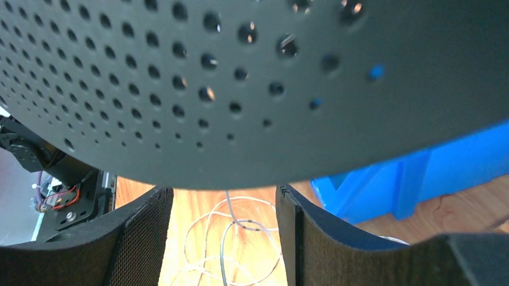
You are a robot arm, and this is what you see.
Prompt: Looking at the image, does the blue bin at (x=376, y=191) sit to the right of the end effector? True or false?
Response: True

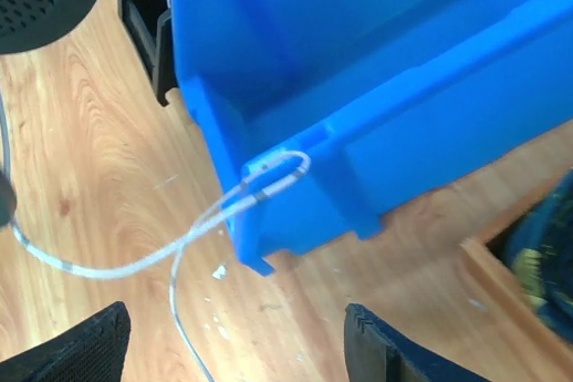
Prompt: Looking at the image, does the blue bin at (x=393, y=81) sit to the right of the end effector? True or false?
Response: True

